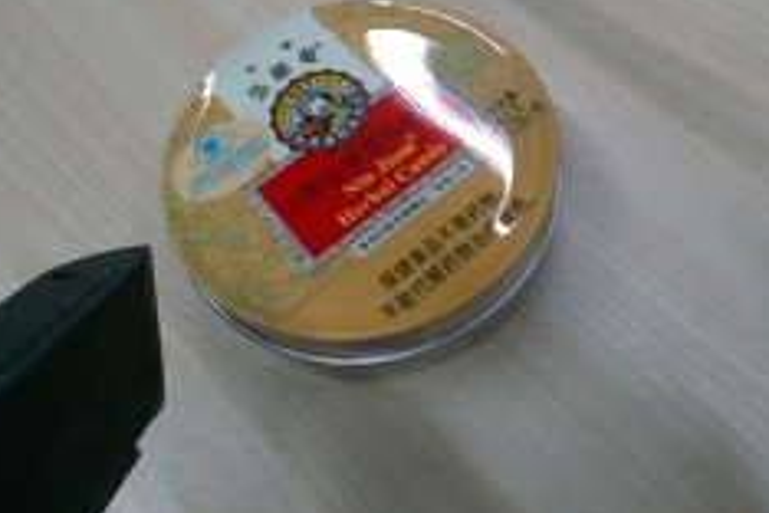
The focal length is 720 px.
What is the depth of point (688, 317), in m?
0.130
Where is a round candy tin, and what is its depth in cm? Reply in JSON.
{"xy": [363, 156], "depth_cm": 12.3}
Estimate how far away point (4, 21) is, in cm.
17.9
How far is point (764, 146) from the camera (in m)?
0.144
